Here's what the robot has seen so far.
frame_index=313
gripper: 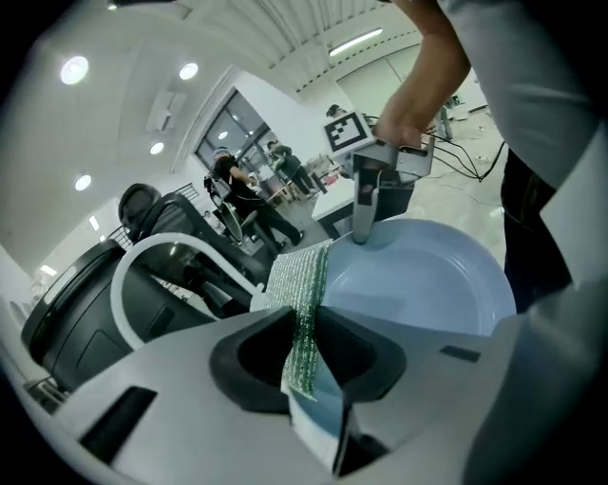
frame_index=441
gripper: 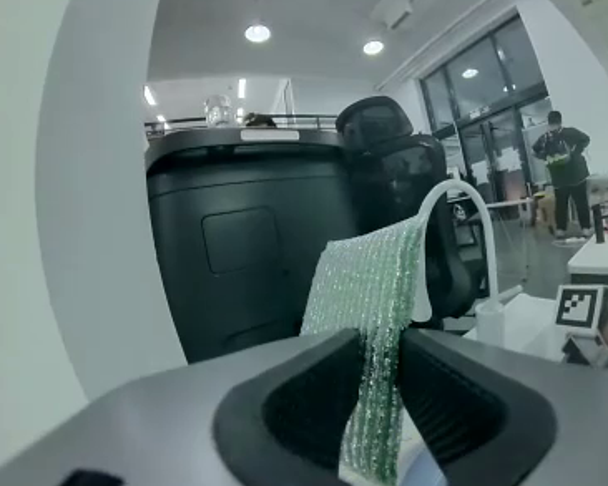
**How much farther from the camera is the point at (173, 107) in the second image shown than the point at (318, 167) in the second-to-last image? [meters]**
0.94 m.

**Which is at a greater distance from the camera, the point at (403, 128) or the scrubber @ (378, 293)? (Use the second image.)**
The point at (403, 128).

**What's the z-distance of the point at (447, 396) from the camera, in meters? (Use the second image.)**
0.07 m.

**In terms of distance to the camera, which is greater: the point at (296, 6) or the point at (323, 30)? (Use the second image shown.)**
The point at (323, 30).

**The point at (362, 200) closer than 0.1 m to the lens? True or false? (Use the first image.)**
False.

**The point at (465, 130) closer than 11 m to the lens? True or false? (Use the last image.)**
True.

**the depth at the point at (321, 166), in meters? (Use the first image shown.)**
4.12 m.

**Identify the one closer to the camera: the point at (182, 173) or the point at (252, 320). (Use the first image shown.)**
The point at (252, 320).

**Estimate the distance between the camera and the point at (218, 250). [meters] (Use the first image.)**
0.60 m.

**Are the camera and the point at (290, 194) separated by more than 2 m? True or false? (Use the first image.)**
True.

